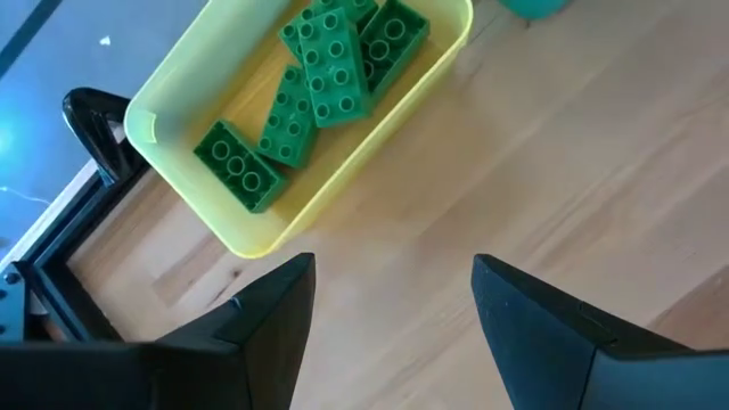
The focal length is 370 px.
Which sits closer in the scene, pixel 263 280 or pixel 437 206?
pixel 263 280

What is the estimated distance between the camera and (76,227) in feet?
0.95

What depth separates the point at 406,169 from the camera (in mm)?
252

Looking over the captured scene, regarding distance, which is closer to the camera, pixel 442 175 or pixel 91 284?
pixel 442 175

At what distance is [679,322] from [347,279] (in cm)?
20.7

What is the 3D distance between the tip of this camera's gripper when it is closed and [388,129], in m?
0.13

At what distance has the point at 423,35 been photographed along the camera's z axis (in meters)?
0.23

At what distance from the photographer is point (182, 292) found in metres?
0.28

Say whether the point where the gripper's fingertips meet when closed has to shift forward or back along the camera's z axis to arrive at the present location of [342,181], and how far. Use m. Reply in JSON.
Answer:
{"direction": "forward", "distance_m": 0.117}

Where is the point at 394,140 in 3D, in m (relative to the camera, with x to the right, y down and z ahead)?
(0.019, -0.047, 0.253)

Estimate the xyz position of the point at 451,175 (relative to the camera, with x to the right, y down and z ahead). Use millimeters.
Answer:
(56, -22, 247)

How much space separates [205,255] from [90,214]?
3.87 inches

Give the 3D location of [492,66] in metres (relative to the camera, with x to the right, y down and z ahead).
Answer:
(0.083, -0.093, 0.242)

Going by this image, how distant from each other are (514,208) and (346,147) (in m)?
0.12

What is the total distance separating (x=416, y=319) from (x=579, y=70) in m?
0.19

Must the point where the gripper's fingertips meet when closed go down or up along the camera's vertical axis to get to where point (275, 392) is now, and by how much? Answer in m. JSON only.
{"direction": "down", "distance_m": 0.017}

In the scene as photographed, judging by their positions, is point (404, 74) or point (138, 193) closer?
point (404, 74)

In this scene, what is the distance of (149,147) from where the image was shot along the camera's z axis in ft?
0.75

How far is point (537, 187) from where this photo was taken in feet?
0.78

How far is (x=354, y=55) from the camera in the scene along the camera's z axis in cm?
21.6

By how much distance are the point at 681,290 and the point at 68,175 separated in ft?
1.50

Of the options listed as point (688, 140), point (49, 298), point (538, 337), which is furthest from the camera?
point (49, 298)

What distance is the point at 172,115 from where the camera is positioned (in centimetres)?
24.7

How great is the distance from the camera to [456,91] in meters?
0.25

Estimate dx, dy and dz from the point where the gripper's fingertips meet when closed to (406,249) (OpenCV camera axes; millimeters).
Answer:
(16, 9, 142)

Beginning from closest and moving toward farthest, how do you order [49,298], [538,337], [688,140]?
[538,337]
[688,140]
[49,298]
